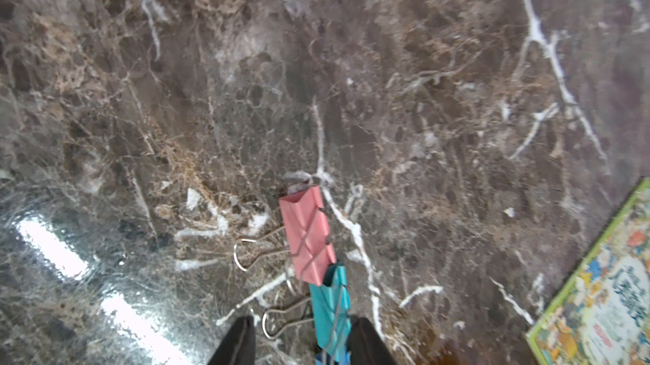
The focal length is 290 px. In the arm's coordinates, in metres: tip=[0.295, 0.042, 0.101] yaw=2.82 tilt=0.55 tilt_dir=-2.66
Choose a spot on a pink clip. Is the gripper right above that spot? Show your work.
Pink clip: pixel (304, 221)
Spot straight below the gripper: (245, 245)
Offset right in the picture ≈ 0.031 m
Offset up in the picture ≈ 0.015 m
Picture right, in the arm's axes = (cos(yaw), sin(yaw)) = (cos(2.82), sin(2.82)) = (-0.949, 0.316)
Picture up, in the arm's axes = (-sin(yaw), cos(yaw)) = (-0.316, -0.949)
Move = offset right × picture right + offset up × picture up = 0.031 × (-0.949, 0.316) + 0.015 × (-0.316, -0.949) = (-0.034, -0.004) m
Target = tip + move = (0.295, 0.042) + (-0.034, -0.004) = (0.261, 0.038) m
Distance to move = √((-0.034)² + (-0.004)²) = 0.034 m
Lined up (within 0.02 m)? 0.034 ≥ 0.02, so no
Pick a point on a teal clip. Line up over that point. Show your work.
Teal clip: pixel (330, 295)
Spot straight below the gripper: (245, 245)
Offset right in the picture ≈ 0.048 m
Offset up in the picture ≈ -0.030 m
Picture right, in the arm's axes = (cos(yaw), sin(yaw)) = (cos(2.82), sin(2.82)) = (-0.949, 0.316)
Picture up, in the arm's axes = (-sin(yaw), cos(yaw)) = (-0.316, -0.949)
Move = offset right × picture right + offset up × picture up = 0.048 × (-0.949, 0.316) + (-0.030) × (-0.316, -0.949) = (-0.036, 0.044) m
Target = tip + move = (0.295, 0.042) + (-0.036, 0.044) = (0.259, 0.086) m
Distance to move = √((-0.036)² + 0.044²) = 0.057 m
Lined up before the move (within 0.02 m)? 0.057 ≥ 0.02, so no
